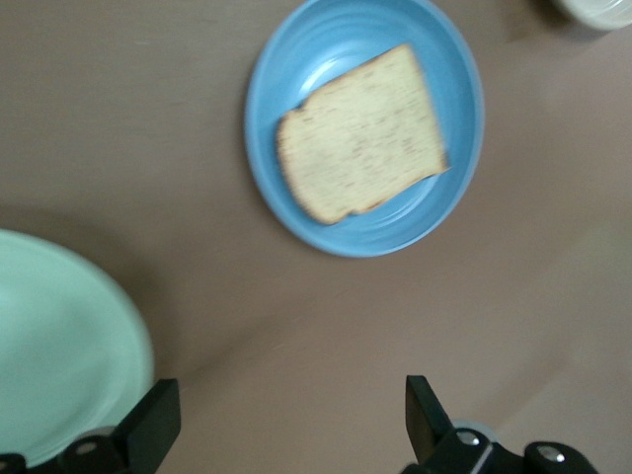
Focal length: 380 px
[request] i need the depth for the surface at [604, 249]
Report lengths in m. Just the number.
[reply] 0.461
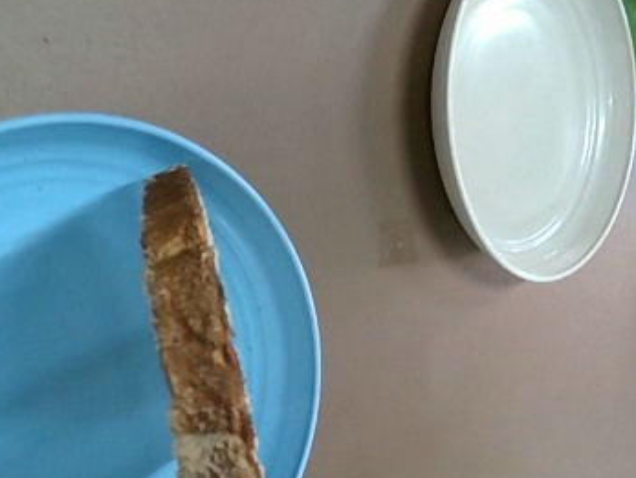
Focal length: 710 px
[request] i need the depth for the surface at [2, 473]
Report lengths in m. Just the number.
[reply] 0.224
